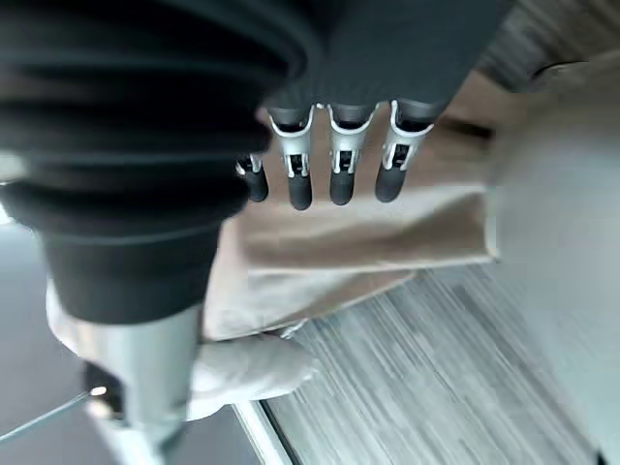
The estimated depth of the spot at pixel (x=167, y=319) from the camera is 3.3 inches.
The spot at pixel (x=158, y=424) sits 5.6 inches from the camera.
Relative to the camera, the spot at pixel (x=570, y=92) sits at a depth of 8.8 inches.
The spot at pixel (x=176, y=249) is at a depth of 2.6 inches.
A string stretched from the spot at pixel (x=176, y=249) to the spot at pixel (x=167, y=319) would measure 1.1 inches.
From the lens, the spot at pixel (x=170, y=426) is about 5.8 inches away.
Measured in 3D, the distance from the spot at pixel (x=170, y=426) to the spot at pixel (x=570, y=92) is 13.5 inches.
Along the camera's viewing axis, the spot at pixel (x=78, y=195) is 2.0 inches out.
